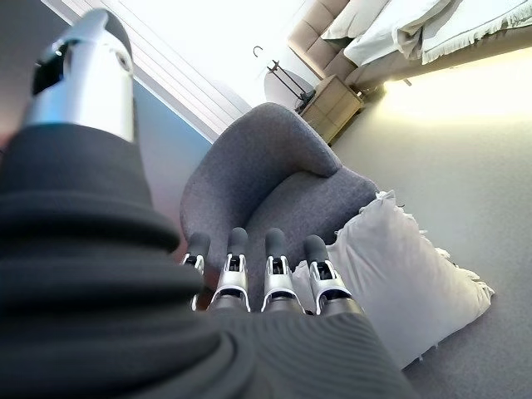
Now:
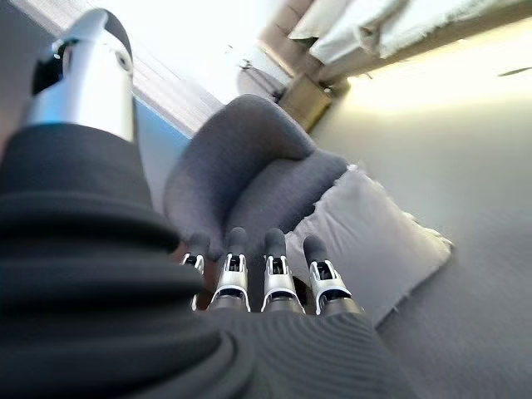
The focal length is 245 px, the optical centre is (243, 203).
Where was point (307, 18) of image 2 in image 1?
[342, 18]
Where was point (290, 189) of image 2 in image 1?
[310, 210]
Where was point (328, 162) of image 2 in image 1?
[355, 185]
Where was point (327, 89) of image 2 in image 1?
[360, 93]
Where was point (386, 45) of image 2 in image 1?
[428, 50]
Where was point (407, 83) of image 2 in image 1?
[451, 93]
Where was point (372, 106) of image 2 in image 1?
[409, 116]
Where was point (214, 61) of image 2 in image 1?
[242, 62]
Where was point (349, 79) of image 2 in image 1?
[385, 84]
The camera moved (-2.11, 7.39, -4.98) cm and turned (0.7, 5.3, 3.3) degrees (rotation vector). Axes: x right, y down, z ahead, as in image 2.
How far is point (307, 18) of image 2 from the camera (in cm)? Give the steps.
In image 1: (342, 18)
Lens distortion: small
With the camera's turn undone = (342, 18) rotated by (-0.7, -5.3, -3.3) degrees = (306, 24)
Disparity in y = 24 - 18 = 6 px, too small to triangulate
Depth ≈ 197.7 cm
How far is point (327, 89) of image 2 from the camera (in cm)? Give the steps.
In image 1: (360, 93)
Lens distortion: small
With the camera's turn undone = (360, 93) rotated by (-0.7, -5.3, -3.3) degrees = (327, 95)
Disparity in y = 95 - 89 = 6 px, too small to triangulate
Depth ≈ 204.7 cm
